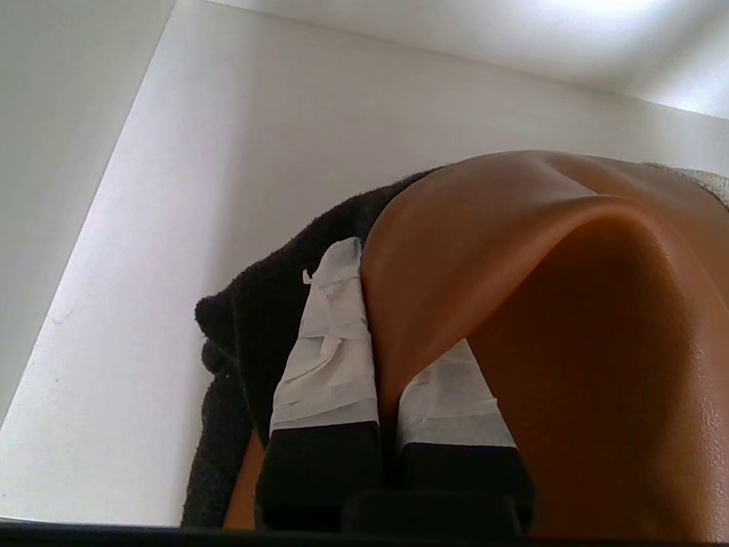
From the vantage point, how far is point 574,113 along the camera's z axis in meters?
0.495

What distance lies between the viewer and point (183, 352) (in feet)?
1.085

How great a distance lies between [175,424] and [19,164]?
7.03 inches

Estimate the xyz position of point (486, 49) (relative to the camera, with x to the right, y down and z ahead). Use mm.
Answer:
(115, -213, 481)

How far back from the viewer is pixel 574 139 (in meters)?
0.482

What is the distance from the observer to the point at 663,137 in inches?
19.98

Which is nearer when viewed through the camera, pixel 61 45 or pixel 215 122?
pixel 61 45

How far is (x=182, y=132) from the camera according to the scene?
39.7 cm

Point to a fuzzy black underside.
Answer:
(263, 318)

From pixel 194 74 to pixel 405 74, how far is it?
0.193m

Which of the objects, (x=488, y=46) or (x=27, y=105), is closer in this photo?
(x=27, y=105)

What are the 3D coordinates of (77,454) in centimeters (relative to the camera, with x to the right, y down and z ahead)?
(-17.8, 11.2, 28.8)

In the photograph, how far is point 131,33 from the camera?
331 millimetres

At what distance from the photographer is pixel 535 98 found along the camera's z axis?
49.2 cm

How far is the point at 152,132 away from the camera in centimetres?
38.7

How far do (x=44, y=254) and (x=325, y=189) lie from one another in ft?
0.698

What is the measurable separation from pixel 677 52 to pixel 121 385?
553 mm
